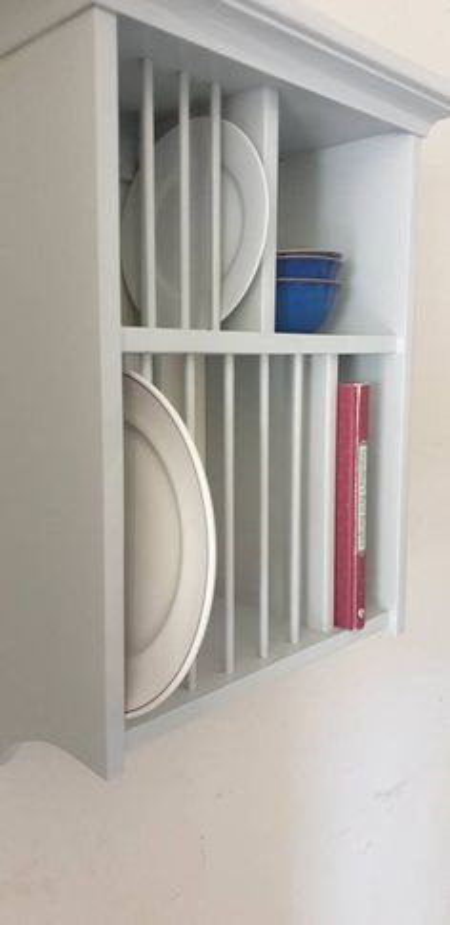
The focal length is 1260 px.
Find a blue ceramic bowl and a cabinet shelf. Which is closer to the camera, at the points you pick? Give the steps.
Blue ceramic bowl: at (304, 304), depth ≈ 124.7 cm
Cabinet shelf: at (256, 342), depth ≈ 111.7 cm
Compare the depths: 111.7 < 124.7
Closer: cabinet shelf
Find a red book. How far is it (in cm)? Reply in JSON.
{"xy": [351, 506], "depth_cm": 127.0}
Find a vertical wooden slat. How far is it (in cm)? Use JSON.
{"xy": [189, 426], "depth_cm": 110.6}
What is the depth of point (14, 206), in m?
1.04
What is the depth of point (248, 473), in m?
1.30
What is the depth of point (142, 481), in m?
1.08
